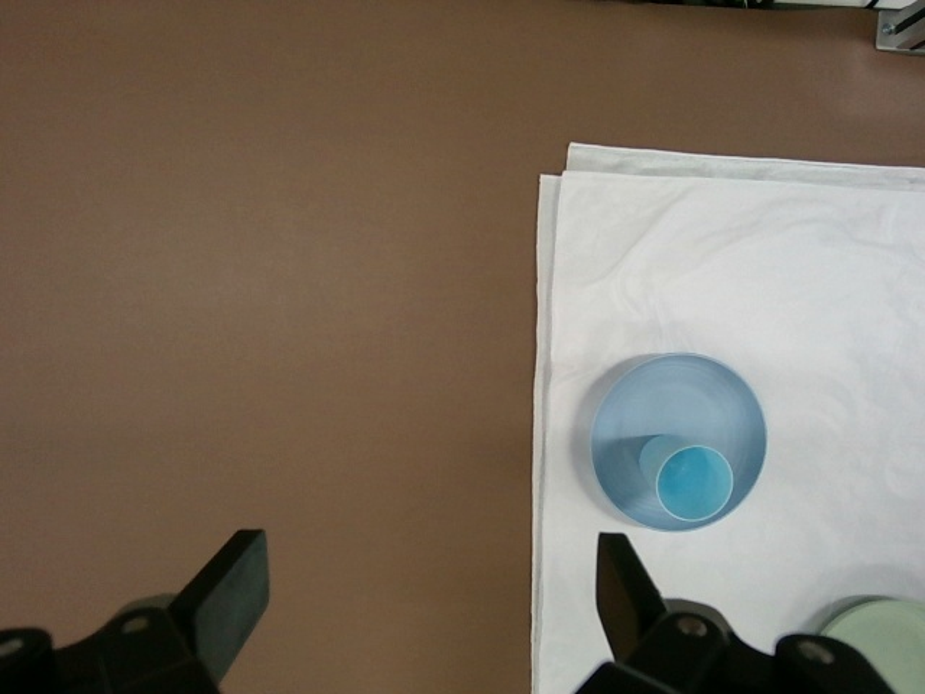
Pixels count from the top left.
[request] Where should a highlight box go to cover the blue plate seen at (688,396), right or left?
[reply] right
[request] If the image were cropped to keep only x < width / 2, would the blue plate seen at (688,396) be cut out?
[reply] yes
